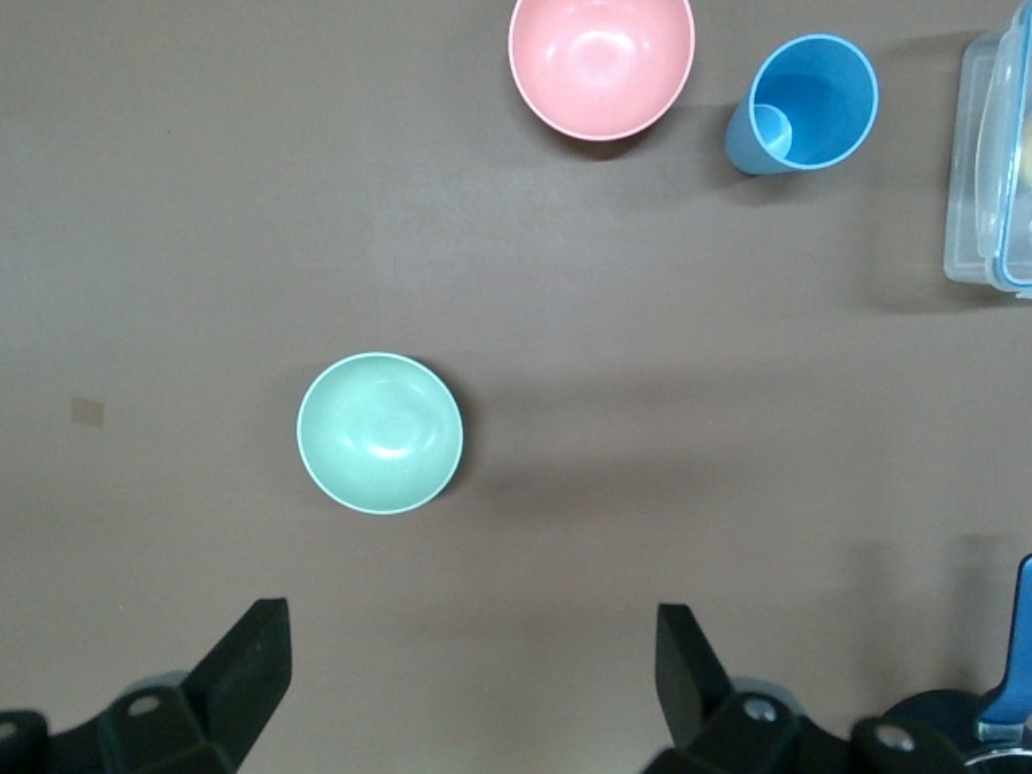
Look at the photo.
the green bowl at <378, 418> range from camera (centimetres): 54.8
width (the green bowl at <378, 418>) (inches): 5.3
